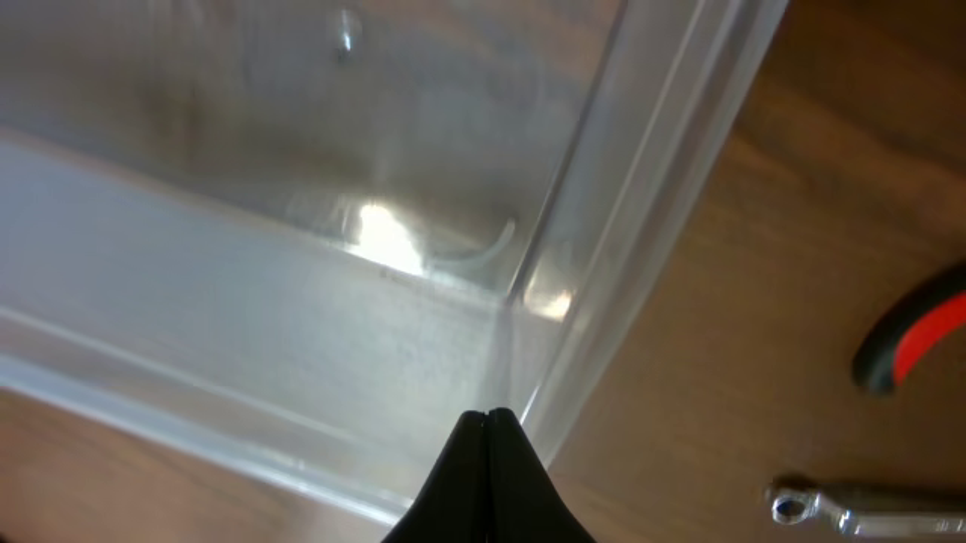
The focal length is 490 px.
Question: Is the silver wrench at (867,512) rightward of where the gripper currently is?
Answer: Yes

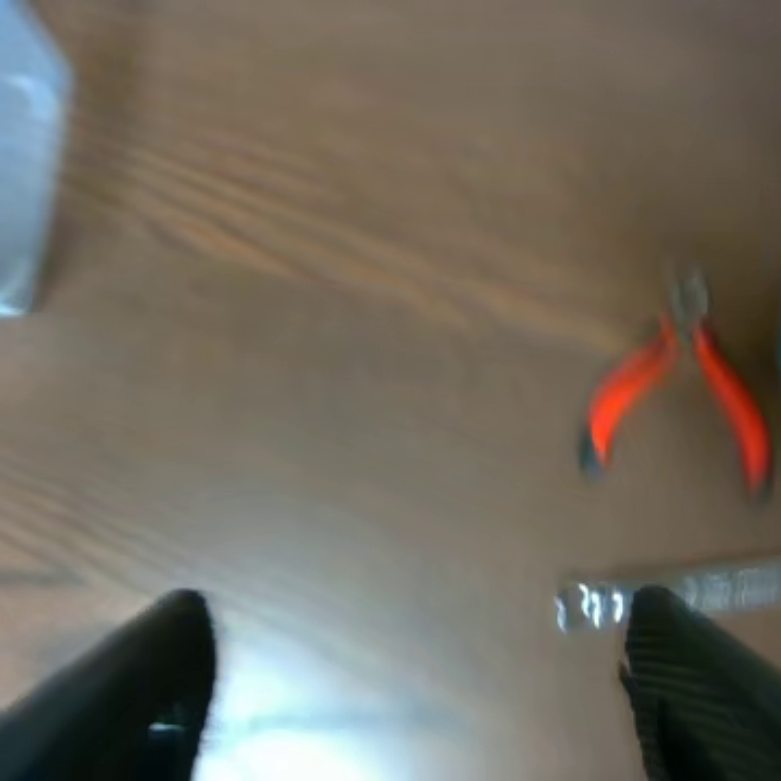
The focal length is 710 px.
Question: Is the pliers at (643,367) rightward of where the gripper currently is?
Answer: Yes

